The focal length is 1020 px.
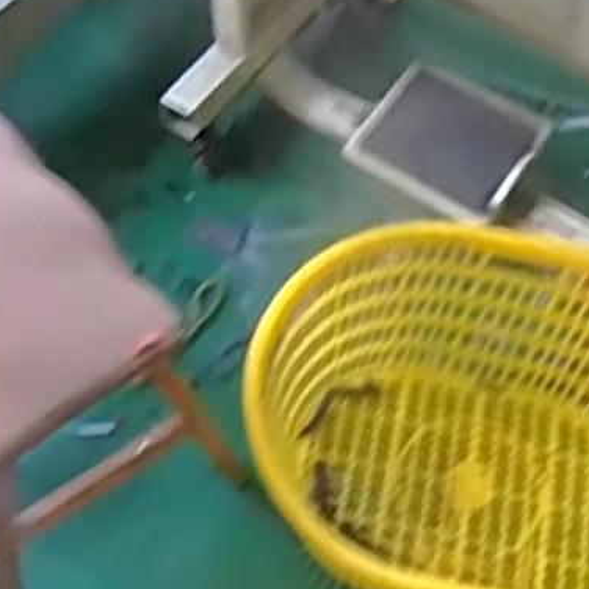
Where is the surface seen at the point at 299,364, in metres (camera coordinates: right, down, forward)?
(0.007, 0.089, 1.307)

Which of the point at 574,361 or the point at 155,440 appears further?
the point at 574,361

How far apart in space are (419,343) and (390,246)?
0.743 ft

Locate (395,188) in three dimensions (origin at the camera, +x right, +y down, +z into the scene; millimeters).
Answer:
(145, -151, 1458)

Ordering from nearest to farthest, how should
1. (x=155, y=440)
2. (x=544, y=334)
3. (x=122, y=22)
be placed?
1. (x=155, y=440)
2. (x=544, y=334)
3. (x=122, y=22)

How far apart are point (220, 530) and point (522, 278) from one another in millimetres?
515

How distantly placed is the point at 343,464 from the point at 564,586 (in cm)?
33.2

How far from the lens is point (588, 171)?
5.160 feet

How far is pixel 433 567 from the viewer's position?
133.4 cm

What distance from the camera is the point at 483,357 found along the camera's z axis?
1.41m

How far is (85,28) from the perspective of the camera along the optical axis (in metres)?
1.46

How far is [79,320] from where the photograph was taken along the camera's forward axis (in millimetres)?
935

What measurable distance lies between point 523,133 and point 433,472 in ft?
1.61

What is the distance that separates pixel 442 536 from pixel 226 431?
1.095ft

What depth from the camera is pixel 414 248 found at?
1.25m

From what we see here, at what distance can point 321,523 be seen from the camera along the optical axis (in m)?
1.33

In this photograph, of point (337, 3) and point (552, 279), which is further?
point (337, 3)

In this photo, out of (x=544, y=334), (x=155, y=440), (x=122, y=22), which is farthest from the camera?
(x=122, y=22)

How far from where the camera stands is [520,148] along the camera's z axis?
1437mm

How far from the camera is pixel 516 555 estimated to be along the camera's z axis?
1.35 meters

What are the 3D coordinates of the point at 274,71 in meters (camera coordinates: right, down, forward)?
(-0.029, -0.332, 1.525)

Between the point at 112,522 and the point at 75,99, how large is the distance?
641 mm
